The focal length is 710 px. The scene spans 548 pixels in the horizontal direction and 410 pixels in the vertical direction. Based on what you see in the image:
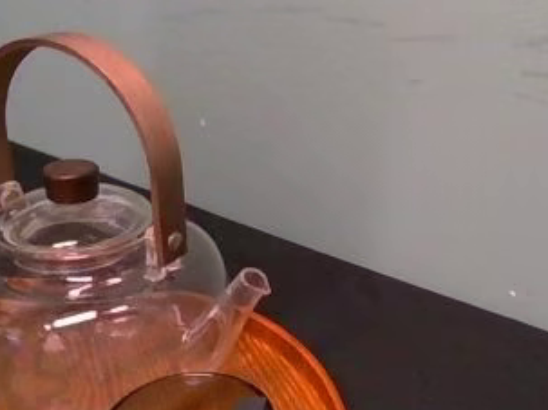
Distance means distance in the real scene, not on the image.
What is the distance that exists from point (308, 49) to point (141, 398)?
0.991 ft

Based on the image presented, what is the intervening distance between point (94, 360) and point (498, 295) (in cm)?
26.4

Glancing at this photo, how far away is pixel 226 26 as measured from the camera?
0.571m

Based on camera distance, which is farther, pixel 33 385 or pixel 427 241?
pixel 427 241

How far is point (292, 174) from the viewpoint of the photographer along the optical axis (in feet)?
1.864

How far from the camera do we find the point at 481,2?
0.420 m

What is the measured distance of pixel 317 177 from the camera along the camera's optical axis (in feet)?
1.808

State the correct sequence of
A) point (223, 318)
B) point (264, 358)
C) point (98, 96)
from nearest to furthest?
point (223, 318), point (264, 358), point (98, 96)

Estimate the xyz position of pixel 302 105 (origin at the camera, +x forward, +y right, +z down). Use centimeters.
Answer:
(54.0, 2.3, -7.5)

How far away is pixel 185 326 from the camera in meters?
0.354

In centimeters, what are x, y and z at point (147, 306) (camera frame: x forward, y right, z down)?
(35.0, -5.8, 4.8)

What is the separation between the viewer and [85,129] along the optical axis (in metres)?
0.744

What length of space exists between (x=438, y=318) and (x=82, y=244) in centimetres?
23.1

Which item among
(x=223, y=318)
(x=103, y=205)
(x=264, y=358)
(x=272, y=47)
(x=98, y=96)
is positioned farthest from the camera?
(x=98, y=96)

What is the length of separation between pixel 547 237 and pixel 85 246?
27.1 centimetres

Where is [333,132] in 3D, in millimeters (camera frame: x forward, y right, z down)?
(527, 45, -53)

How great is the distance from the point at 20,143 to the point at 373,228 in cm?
47.8

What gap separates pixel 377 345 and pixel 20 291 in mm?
203

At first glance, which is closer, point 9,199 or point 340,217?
point 9,199

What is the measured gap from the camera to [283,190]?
58.0 centimetres

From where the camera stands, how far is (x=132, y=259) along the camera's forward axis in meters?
0.357

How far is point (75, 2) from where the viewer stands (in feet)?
2.277

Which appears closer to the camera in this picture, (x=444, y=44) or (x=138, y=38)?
(x=444, y=44)
